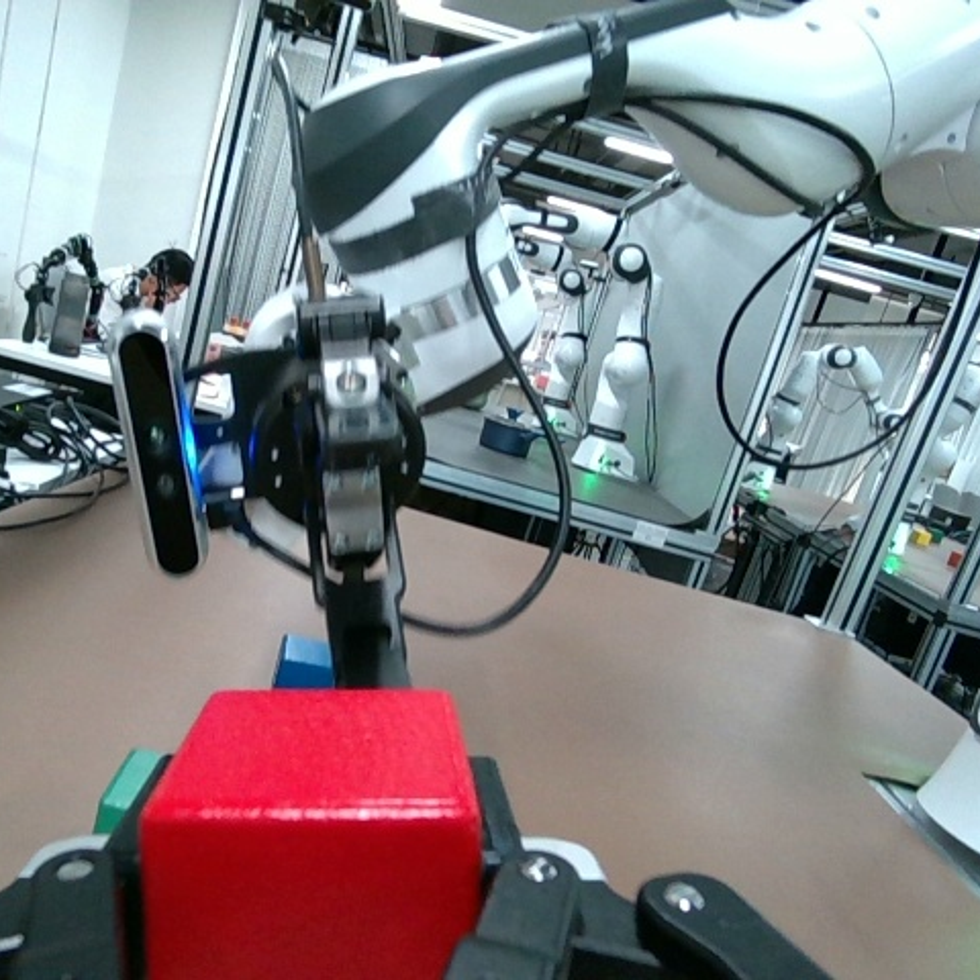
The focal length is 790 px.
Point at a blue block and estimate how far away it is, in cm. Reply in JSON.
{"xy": [303, 668], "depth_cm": 58.9}
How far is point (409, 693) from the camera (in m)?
0.14
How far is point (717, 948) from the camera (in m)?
0.10
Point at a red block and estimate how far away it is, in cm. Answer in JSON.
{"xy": [313, 842], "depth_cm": 10.4}
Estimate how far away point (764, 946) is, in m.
0.10
